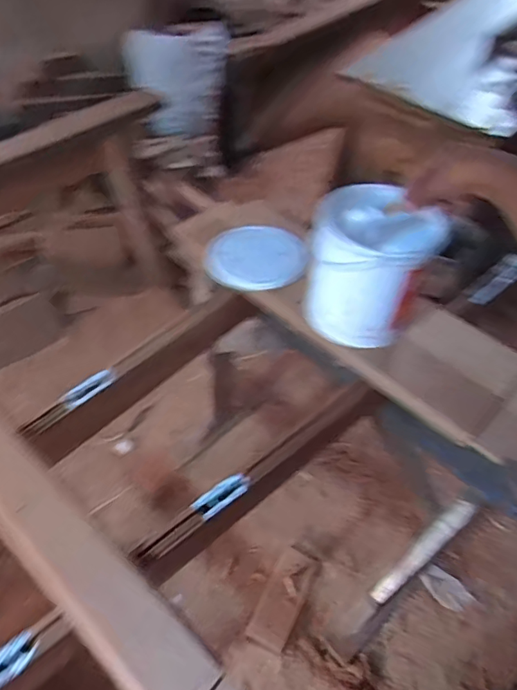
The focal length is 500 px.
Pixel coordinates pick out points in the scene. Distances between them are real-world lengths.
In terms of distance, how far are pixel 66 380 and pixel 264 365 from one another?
765 mm

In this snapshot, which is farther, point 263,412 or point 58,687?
point 263,412

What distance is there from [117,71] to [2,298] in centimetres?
103.3

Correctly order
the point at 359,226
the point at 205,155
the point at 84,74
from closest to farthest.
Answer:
1. the point at 359,226
2. the point at 84,74
3. the point at 205,155

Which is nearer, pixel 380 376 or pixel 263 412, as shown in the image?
pixel 380 376

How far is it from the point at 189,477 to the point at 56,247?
3.205 feet

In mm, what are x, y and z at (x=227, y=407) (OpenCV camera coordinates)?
(-102, 205, 1624)

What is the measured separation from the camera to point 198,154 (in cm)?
242.7

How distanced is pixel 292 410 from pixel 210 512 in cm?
104.3

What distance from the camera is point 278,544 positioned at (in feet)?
4.915

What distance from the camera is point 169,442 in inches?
65.93

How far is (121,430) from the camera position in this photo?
1.633m

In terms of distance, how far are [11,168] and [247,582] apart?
1.493 metres

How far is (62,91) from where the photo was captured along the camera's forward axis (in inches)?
78.91

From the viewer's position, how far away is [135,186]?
1685 mm

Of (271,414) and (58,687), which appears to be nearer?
(58,687)

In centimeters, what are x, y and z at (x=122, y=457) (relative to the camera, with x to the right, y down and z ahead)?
(-44.7, 36.9, 163.4)

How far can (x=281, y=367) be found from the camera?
199.8 centimetres

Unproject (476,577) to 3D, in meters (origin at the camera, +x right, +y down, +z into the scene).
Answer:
(0.589, 0.627, 1.342)

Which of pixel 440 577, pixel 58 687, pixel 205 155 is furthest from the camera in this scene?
pixel 205 155

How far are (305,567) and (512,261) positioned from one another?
3.109ft

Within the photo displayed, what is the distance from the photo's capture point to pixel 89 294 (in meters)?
1.964

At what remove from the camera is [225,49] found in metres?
2.364
